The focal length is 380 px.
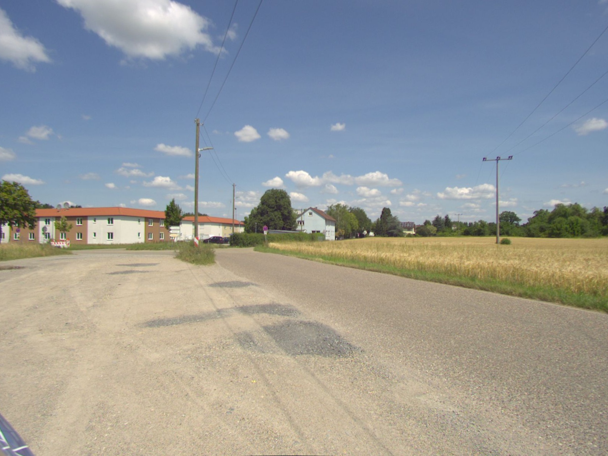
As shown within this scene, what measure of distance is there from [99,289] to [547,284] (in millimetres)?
11716

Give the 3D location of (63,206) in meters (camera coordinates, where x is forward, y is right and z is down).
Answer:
(76.43, -49.61, -4.37)

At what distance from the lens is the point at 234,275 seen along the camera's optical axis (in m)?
13.7

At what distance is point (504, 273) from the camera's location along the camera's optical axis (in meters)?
11.0

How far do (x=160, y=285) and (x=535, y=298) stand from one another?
968 cm

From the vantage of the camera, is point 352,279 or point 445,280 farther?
point 352,279

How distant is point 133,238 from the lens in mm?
74157

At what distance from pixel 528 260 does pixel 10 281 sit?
55.8 feet

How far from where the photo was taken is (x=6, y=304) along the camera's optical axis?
8369 mm

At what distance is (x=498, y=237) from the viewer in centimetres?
5597

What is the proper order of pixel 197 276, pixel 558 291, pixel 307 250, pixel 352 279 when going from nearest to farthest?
1. pixel 558 291
2. pixel 352 279
3. pixel 197 276
4. pixel 307 250

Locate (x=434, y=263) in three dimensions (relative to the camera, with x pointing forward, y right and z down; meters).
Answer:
(13.40, 4.52, 1.20)

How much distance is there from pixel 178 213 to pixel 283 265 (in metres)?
37.8

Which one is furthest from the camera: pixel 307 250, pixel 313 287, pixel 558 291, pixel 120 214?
pixel 120 214

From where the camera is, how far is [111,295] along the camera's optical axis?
9.59 meters

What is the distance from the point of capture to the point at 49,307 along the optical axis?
25.5ft

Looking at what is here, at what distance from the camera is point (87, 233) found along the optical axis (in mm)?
72185

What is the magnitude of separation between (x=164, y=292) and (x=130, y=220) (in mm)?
70781

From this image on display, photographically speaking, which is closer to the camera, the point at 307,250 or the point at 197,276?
the point at 197,276

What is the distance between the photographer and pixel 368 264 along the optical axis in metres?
15.5

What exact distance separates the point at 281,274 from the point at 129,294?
17.0 ft

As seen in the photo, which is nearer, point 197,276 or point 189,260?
point 197,276

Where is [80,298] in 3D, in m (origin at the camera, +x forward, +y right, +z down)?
(9.09, -5.47, 1.67)
